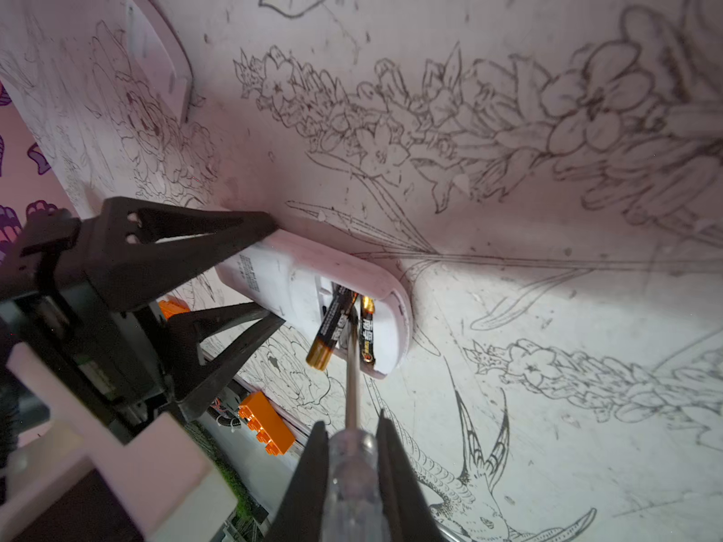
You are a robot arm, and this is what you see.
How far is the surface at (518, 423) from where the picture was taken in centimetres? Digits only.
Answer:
13.8
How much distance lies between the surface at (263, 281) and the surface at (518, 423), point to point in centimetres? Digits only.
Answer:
14.3
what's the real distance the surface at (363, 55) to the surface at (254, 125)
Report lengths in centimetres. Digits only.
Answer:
6.9
